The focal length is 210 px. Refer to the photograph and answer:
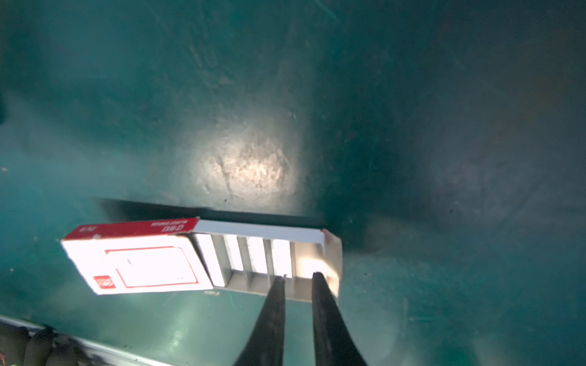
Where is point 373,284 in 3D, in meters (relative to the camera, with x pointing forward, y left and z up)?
(0.105, -0.040, -0.056)

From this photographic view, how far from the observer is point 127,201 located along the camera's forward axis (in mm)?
111

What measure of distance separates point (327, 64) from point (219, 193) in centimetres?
7.1

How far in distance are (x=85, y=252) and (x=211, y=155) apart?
83 millimetres

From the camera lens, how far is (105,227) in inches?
4.13

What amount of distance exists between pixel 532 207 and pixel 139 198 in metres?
0.172

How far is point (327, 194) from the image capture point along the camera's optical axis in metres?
0.087

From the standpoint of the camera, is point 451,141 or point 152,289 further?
point 152,289

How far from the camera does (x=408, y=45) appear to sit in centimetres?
6.0

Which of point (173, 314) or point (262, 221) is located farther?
point (173, 314)

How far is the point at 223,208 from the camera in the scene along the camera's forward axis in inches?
3.98

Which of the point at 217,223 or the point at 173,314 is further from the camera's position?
the point at 173,314

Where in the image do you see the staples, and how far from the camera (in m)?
(256, 253), 0.105 m

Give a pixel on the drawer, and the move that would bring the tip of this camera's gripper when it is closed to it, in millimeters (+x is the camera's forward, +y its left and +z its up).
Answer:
[259,226], offset (5, 16, 24)

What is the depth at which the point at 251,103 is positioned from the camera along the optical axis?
7.6cm

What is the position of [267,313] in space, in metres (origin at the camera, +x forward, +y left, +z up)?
(0.070, 0.009, -0.046)

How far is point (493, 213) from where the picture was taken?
0.255 feet

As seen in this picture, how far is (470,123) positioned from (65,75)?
15.5 centimetres

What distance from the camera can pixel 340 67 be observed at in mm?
66
